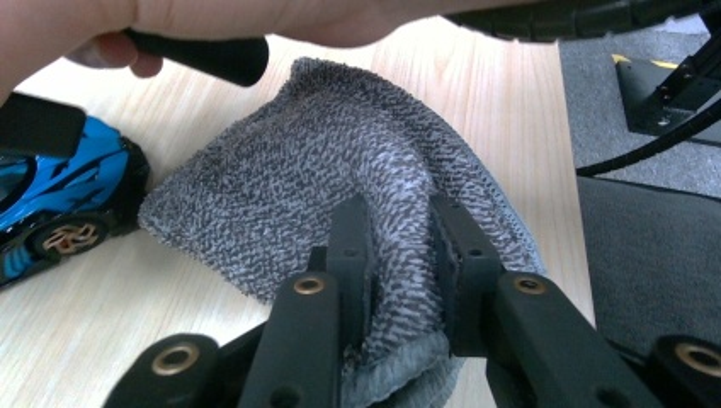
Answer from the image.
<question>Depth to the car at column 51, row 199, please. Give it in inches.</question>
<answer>Depth: 5.2 in.</answer>
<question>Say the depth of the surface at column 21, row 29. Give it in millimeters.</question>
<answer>The camera is 68 mm from the surface at column 21, row 29.</answer>
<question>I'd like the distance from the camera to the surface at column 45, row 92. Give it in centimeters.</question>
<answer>About 18.9 cm from the camera.</answer>
